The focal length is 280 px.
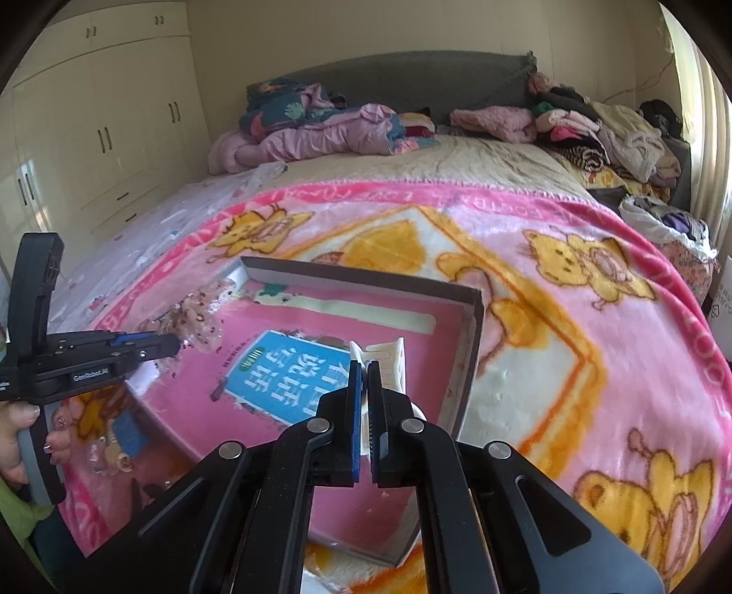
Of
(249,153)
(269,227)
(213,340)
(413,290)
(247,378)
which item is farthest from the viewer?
(249,153)

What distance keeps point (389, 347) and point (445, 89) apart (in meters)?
1.905

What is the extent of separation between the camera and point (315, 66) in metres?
1.565

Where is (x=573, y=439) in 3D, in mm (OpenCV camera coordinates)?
(157, 104, 147)

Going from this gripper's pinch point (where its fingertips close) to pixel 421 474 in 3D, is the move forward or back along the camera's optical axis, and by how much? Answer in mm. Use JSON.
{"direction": "back", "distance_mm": 66}

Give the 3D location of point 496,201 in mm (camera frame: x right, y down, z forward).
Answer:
(271, -202, 500)

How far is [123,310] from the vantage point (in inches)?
14.63

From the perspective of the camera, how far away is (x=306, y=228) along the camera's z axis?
1.576ft

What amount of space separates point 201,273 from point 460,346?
1.336ft

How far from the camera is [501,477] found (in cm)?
5.3

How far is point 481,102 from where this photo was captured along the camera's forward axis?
1.319 meters

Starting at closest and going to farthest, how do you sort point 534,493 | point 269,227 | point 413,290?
1. point 534,493
2. point 413,290
3. point 269,227

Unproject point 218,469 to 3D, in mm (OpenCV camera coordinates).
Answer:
(-38, 44, 56)

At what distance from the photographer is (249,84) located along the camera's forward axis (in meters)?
1.794

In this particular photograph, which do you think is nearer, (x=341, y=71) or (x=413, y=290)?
(x=413, y=290)

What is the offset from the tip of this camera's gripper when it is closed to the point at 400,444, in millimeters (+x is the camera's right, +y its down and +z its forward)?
(10, 5, -56)

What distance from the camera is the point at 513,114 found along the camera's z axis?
1.093 metres

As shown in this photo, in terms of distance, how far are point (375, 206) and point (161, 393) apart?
467 millimetres

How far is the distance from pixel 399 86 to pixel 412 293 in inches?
72.77

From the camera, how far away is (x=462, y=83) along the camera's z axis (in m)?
1.301

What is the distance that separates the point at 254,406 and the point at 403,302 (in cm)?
17.2

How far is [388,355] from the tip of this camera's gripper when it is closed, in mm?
21

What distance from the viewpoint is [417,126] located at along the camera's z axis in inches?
53.08

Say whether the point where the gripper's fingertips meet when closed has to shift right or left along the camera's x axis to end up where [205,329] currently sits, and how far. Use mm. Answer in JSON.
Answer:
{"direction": "left", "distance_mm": 116}

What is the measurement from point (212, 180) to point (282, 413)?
4.675ft

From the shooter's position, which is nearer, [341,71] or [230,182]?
[230,182]

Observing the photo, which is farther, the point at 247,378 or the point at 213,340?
the point at 247,378
